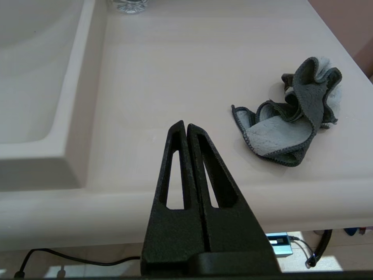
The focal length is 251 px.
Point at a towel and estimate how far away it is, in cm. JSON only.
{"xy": [289, 120], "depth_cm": 26.1}
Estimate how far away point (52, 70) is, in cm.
37.9
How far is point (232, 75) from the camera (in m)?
0.352
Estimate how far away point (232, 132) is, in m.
0.296
